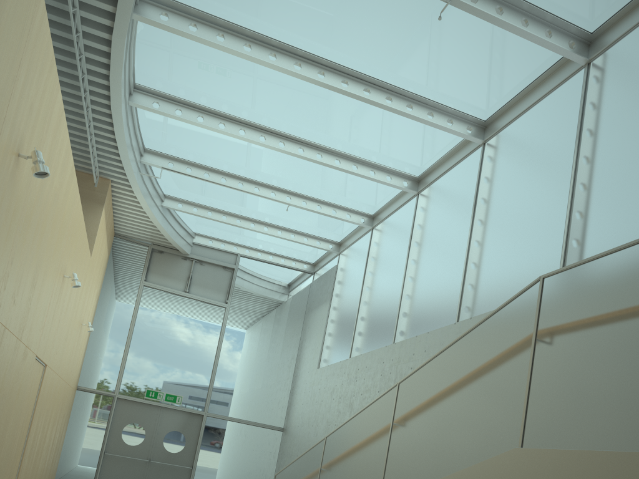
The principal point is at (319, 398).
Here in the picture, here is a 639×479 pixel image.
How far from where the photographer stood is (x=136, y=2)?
18.3 ft

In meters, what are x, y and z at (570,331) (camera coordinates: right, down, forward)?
(1.31, -0.35, 2.77)

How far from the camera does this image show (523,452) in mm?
2879

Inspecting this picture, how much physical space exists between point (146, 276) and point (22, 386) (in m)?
6.86

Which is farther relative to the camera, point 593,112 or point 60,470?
point 60,470

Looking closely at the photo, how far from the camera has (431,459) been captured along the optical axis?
3737mm

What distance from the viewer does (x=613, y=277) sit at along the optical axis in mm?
2585

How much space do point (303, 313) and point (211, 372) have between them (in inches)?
109

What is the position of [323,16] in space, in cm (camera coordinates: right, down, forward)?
(4, -402, 558)

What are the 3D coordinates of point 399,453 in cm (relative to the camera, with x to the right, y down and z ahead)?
(63, 44, 418)

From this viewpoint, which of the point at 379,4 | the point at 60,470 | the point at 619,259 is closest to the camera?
the point at 619,259

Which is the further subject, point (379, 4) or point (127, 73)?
point (127, 73)

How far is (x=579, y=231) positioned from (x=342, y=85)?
3.36m

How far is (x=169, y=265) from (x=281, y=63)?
691 centimetres

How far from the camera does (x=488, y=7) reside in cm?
506

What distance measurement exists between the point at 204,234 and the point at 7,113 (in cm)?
928

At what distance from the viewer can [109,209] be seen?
9.87m

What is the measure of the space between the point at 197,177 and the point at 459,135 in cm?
451

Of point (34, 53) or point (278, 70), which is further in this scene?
point (278, 70)

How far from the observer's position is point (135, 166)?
865 cm

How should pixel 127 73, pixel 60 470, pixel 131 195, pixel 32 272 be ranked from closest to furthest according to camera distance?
1. pixel 32 272
2. pixel 127 73
3. pixel 131 195
4. pixel 60 470

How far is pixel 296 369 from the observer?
42.7 feet

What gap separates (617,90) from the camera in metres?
5.02
